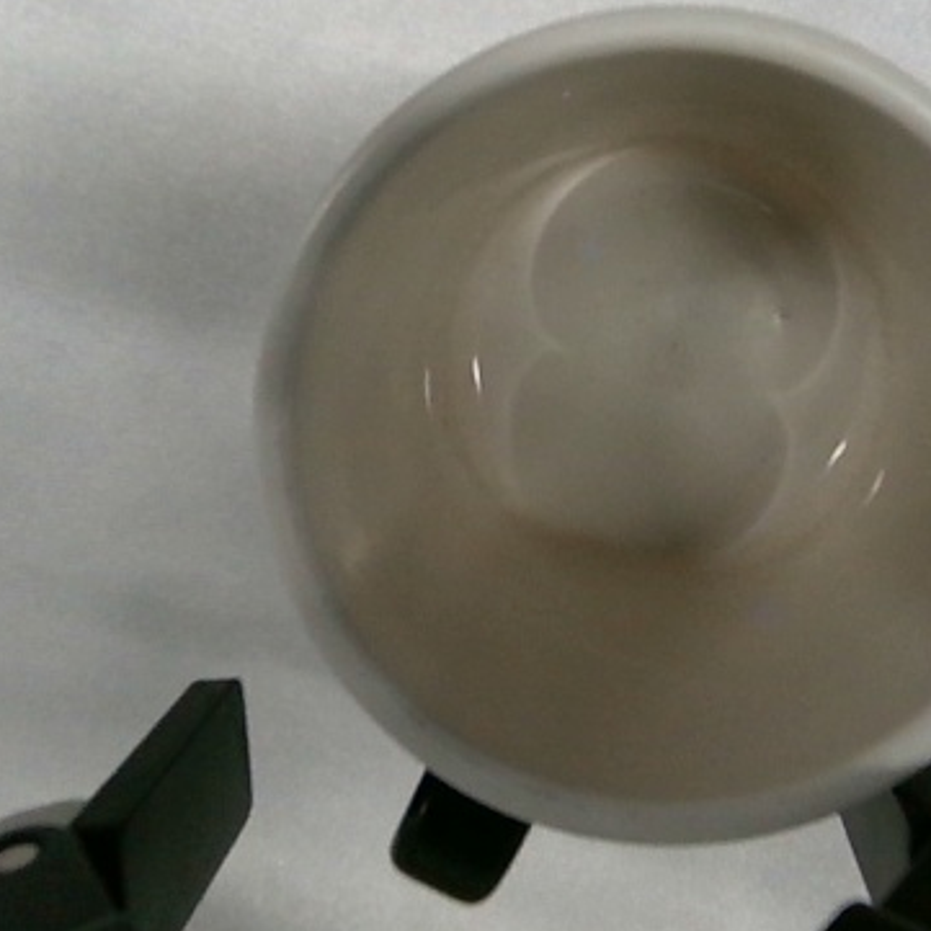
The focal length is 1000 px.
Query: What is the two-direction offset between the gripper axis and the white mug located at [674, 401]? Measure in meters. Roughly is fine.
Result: right by 0.02m and up by 0.04m
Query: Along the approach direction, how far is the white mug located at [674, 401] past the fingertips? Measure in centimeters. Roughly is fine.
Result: approximately 3cm
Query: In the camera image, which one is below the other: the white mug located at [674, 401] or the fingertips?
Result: the fingertips
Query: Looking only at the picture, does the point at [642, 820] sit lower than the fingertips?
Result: yes
